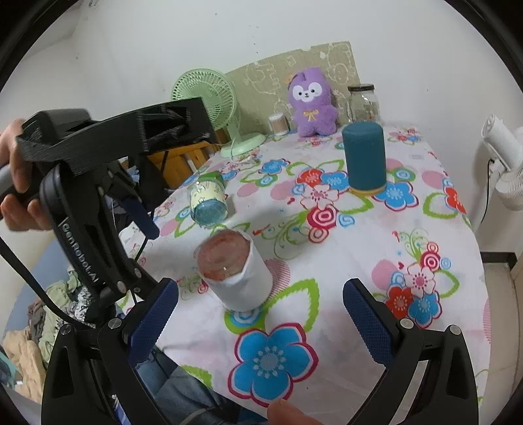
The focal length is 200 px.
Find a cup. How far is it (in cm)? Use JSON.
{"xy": [209, 199], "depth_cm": 32.8}
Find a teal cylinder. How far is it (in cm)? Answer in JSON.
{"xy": [364, 160], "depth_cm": 24.8}
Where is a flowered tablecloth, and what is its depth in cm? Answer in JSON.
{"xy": [376, 261], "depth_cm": 19.9}
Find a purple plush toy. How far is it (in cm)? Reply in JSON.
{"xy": [312, 104], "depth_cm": 48.6}
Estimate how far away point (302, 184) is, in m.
0.364
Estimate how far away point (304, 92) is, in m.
0.485
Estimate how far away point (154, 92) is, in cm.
73.2
